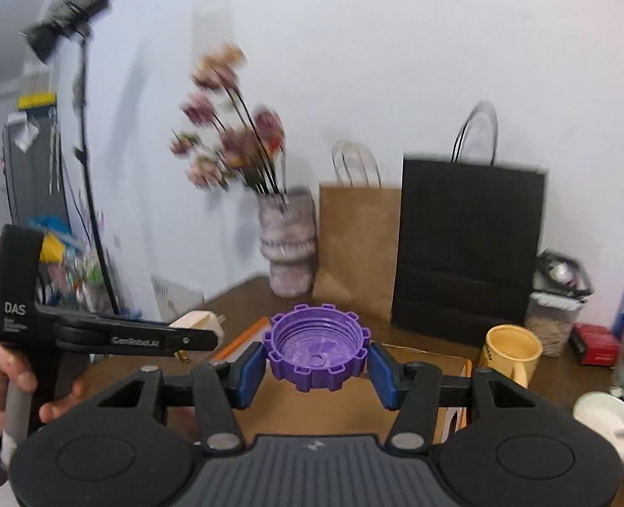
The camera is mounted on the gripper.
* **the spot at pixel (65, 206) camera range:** 82.0 inches.
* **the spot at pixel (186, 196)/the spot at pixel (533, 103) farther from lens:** The spot at pixel (186, 196).
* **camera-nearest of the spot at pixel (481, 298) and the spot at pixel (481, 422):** The spot at pixel (481, 422).
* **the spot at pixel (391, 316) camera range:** 23.9 inches.
